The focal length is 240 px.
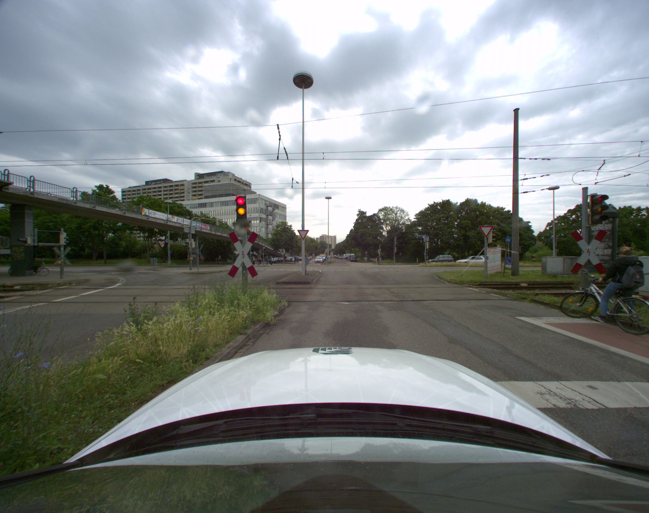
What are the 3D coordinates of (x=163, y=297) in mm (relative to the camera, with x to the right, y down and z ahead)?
(-6510, 1626, 9523)

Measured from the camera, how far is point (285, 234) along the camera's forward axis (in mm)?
51507

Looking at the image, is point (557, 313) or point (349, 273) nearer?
point (557, 313)

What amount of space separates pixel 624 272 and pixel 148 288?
16.8 m

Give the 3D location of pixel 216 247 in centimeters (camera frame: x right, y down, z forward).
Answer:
(-2833, -194, 6099)

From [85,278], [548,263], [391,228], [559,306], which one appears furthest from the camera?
[391,228]

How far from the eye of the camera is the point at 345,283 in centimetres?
1365

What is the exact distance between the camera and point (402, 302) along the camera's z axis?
7.85 metres

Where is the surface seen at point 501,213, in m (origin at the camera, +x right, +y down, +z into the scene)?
(36.47, -8.59, 51.37)

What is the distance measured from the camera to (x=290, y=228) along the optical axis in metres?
52.4

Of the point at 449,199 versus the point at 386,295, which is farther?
the point at 449,199

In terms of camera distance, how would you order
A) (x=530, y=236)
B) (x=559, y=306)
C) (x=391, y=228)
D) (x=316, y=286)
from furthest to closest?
(x=391, y=228) > (x=530, y=236) > (x=316, y=286) > (x=559, y=306)

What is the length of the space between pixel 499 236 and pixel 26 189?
213ft

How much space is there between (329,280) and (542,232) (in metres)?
68.1

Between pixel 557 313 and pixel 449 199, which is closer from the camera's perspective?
pixel 557 313

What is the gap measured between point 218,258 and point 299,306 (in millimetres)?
60457

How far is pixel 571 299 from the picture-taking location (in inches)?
230

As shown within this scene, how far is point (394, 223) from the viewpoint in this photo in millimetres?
67739

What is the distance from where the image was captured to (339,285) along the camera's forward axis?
507 inches

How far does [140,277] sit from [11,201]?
32.7 feet

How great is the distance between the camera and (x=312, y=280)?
1428 cm

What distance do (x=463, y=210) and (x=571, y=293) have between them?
5308cm

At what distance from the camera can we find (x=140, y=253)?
225ft
